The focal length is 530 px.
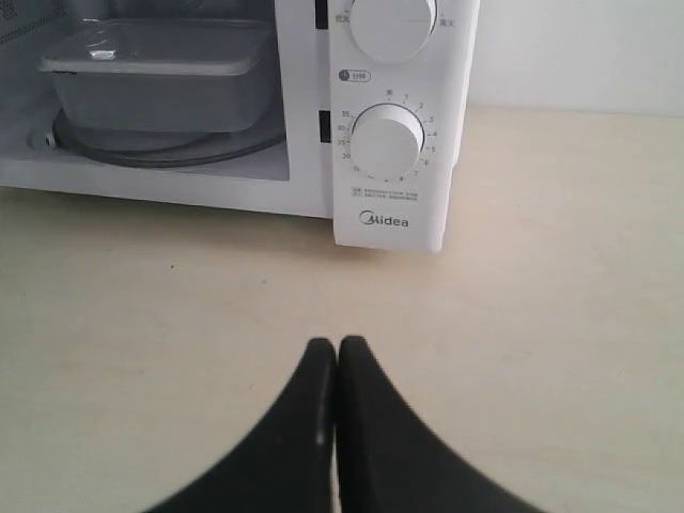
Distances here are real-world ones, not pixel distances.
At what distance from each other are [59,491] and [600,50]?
24.93 inches

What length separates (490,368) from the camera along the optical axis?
33.0 cm

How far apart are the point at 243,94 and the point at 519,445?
1.108ft

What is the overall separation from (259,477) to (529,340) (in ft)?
1.032

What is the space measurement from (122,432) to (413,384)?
170 mm

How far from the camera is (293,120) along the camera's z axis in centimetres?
37.6

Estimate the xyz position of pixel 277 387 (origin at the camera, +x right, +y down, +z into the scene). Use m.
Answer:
(-0.038, 0.094, 0.322)

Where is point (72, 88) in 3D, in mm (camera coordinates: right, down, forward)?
(-233, -127, 463)

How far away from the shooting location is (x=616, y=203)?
0.474m

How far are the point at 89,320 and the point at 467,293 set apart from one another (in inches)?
10.61

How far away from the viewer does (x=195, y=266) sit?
1.364 ft

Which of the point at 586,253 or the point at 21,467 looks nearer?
the point at 21,467

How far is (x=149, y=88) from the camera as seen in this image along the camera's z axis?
45.2 centimetres

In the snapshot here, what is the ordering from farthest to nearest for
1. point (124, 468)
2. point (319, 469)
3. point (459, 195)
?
1. point (459, 195)
2. point (124, 468)
3. point (319, 469)

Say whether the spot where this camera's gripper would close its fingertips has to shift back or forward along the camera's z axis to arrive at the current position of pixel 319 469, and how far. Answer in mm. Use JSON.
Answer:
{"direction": "back", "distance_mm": 52}

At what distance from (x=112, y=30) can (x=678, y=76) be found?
0.602 metres

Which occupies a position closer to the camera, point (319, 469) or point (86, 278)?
point (319, 469)

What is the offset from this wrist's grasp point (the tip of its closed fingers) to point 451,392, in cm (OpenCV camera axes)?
(6.7, 6.3, 19.6)

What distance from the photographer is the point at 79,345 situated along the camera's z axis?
353 mm

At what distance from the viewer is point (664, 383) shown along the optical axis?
318mm

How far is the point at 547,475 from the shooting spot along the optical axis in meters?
0.274

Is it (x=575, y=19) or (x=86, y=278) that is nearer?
(x=86, y=278)

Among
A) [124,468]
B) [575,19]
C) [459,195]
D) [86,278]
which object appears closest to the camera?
[124,468]

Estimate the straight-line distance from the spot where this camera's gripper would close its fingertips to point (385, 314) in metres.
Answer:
0.252

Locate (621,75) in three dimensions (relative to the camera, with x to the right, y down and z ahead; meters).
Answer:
(0.318, -0.179, 0.602)

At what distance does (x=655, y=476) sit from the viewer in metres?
0.272

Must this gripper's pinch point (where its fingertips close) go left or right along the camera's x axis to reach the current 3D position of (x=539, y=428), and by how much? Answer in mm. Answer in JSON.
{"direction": "right", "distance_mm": 111}
